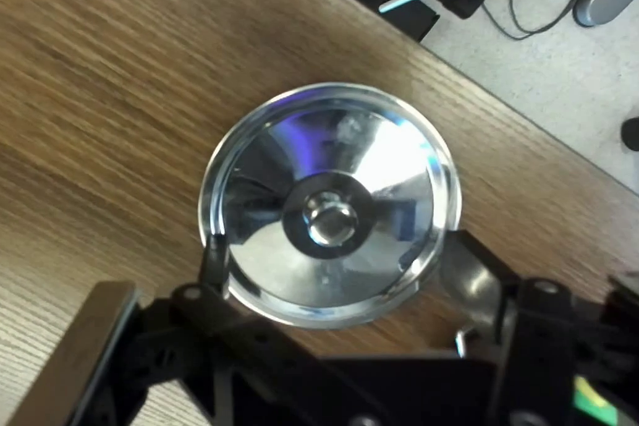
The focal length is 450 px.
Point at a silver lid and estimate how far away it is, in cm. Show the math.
Location: (327, 277)
Edge pixels: (299, 88), (358, 323)
Size in pixels = √((358 - 299)² + (323 - 88)²) = 242 px
Real size ≈ 9.4 cm
Depth = focal length × real size / size in pixels = 450 × 9.4 / 242 = 17.5 cm
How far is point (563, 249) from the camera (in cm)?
17.7
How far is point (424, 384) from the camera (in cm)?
8.8
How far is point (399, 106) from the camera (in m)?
0.16
